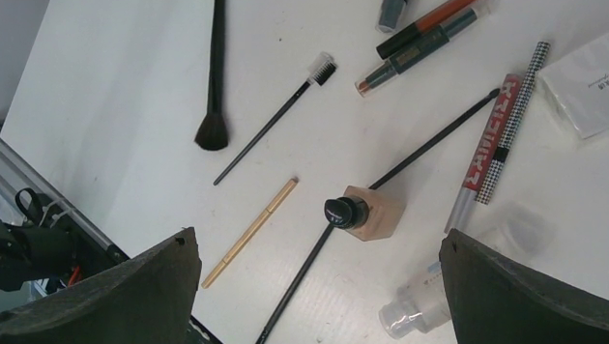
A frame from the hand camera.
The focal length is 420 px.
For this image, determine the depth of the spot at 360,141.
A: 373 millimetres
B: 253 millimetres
A
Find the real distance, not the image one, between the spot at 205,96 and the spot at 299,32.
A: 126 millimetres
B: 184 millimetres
A
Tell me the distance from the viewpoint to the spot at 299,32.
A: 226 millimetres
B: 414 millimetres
B
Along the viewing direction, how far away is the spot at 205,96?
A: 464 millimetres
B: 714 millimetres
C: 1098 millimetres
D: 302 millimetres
A
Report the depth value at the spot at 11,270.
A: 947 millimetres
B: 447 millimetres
B
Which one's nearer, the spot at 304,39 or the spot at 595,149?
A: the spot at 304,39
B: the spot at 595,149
B
